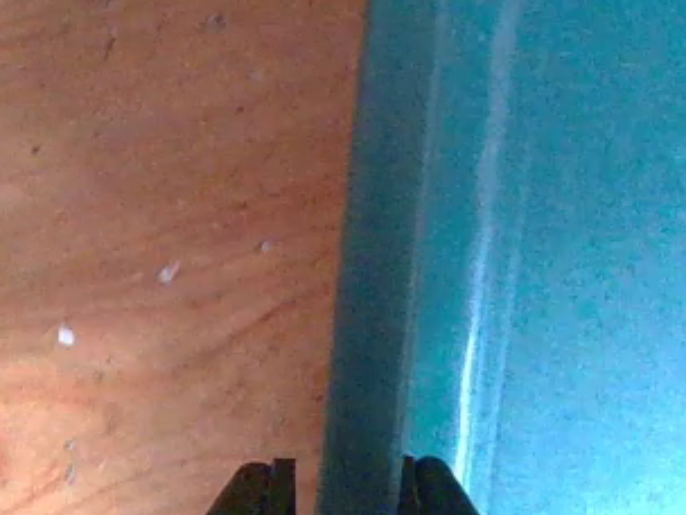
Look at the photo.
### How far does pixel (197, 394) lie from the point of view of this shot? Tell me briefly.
The estimated depth of pixel (197, 394) from the camera is 13.2 cm.

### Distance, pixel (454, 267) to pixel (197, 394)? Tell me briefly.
Pixel (454, 267) and pixel (197, 394) sit about 4.2 cm from each other.

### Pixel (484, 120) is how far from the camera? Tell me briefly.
The depth of pixel (484, 120) is 12.2 cm.

